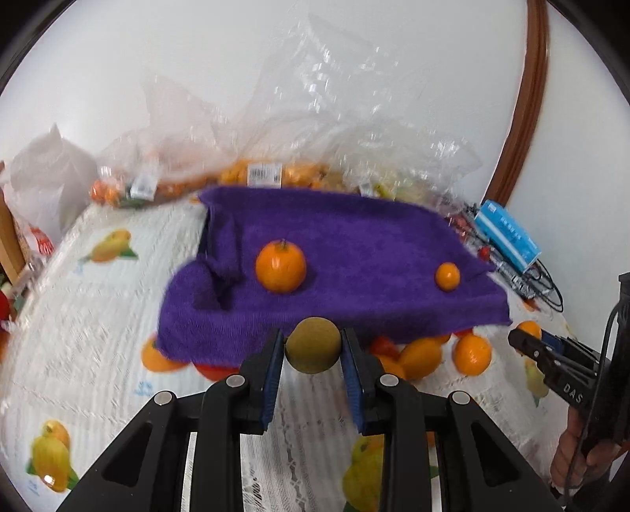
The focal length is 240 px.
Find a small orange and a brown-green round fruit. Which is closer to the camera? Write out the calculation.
Small orange: at (448, 276), depth ≈ 24.8 cm
Brown-green round fruit: at (313, 345), depth ≈ 10.6 cm
Compare the depths: 10.6 < 24.8
Answer: brown-green round fruit
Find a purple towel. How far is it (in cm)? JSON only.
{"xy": [334, 251], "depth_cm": 27.4}
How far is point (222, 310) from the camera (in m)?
0.185
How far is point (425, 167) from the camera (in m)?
0.313
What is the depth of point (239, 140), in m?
0.245
